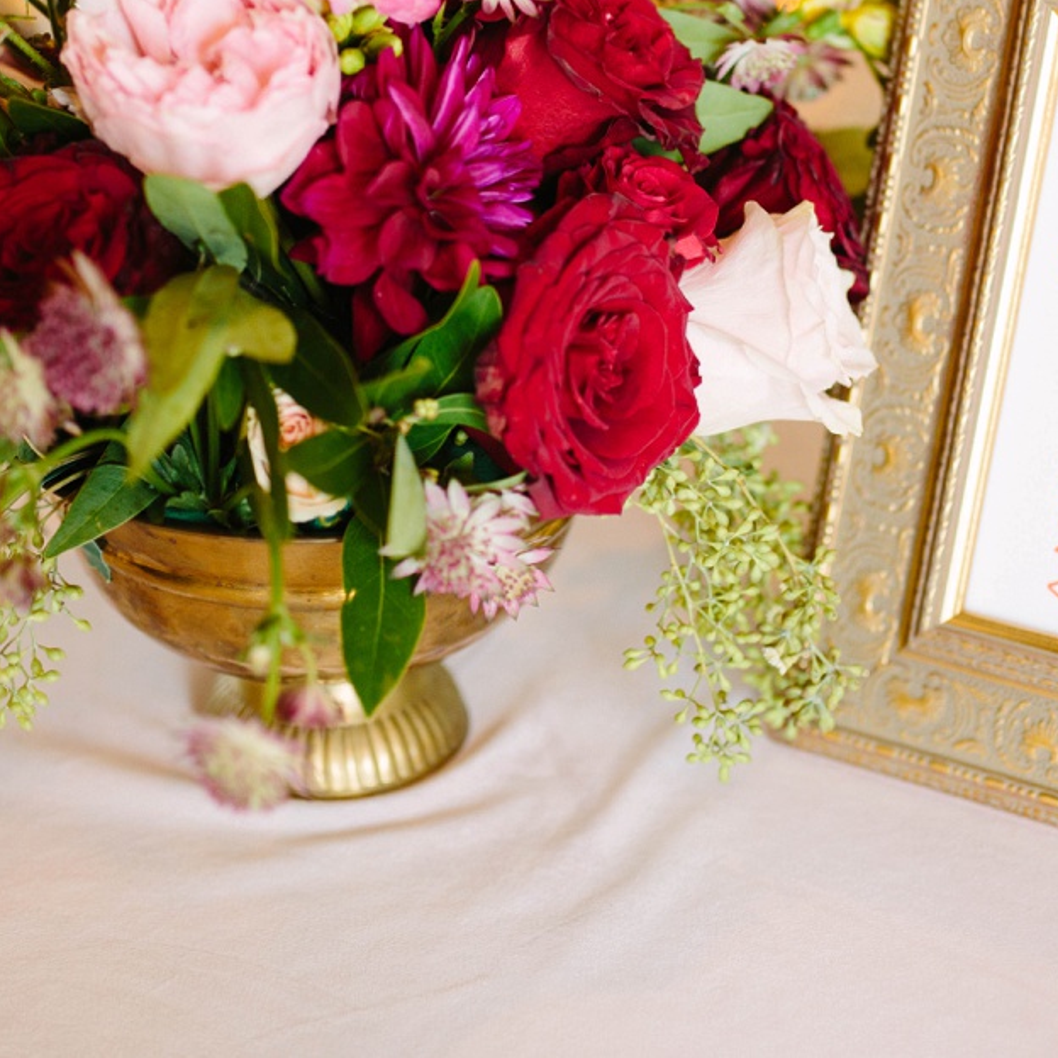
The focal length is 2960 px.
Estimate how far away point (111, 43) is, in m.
0.71
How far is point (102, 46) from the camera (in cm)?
70.6
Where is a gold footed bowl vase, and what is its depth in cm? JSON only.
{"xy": [231, 606], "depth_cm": 78.1}
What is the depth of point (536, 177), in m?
0.74
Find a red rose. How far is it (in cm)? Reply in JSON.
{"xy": [592, 361], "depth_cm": 71.2}
